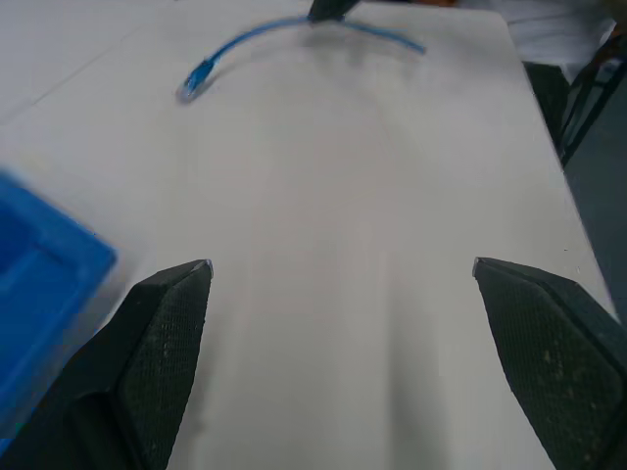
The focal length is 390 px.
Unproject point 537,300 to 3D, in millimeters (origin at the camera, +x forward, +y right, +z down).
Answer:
(75, 44, 13)

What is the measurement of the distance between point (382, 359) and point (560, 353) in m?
0.107

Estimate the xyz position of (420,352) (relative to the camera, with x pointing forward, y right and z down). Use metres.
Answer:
(0.171, 0.047, 0.051)

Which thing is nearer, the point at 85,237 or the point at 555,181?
the point at 85,237

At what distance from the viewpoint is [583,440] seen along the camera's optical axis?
63 millimetres

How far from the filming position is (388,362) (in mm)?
168

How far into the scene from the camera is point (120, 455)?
6.2cm

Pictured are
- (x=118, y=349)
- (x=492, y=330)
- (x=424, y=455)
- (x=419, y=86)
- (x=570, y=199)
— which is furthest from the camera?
(x=419, y=86)

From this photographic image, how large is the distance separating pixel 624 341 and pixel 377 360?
11.6 centimetres

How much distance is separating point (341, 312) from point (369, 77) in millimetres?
236

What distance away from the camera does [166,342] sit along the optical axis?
71 mm

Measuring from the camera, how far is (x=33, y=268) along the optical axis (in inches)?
6.98

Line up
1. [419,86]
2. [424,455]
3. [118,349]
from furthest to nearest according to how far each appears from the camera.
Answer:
[419,86]
[424,455]
[118,349]

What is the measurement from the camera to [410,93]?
327 millimetres

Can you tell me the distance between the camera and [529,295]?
0.256 ft

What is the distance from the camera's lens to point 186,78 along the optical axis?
0.328 meters

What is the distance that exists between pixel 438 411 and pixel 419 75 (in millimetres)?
294

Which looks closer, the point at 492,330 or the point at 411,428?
the point at 492,330

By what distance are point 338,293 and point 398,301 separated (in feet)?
0.097

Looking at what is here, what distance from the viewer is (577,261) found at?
20.5 cm

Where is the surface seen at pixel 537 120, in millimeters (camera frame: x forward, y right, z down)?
(312, 182, -94)

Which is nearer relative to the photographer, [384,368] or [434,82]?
[384,368]

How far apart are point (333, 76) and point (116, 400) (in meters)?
0.327
